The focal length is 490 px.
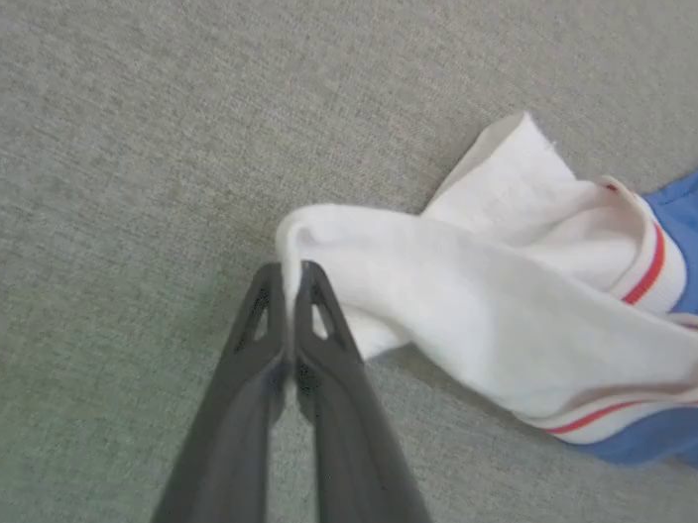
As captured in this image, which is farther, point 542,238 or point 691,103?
point 691,103

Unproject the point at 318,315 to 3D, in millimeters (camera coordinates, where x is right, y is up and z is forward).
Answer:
(-6, -11, 98)

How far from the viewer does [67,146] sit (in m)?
0.108

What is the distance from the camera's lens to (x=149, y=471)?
0.116m

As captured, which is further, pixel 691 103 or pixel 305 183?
pixel 691 103

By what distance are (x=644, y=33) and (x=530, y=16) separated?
0.273ft

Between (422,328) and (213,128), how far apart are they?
0.250 feet

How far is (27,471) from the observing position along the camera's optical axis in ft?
0.339

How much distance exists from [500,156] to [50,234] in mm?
133

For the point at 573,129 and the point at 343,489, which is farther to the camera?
the point at 573,129

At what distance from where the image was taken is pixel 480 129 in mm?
174

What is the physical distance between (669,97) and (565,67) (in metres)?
0.075

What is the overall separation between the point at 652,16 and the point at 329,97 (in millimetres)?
200

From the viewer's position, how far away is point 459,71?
17.2 cm

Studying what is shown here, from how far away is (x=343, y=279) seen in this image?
117 millimetres

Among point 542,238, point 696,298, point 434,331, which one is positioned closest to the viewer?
point 434,331

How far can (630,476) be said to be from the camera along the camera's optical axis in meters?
0.198

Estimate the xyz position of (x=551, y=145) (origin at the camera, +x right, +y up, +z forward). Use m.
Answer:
(0.074, 0.044, 0.191)

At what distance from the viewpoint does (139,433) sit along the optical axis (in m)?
0.115

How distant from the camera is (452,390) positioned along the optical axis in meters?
0.159

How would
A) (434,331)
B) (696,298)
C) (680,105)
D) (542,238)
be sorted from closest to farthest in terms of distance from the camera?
(434,331) → (542,238) → (696,298) → (680,105)

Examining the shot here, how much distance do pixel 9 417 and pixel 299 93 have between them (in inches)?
4.46

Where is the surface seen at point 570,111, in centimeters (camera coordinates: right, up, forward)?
(8.5, 5.9, 20.0)
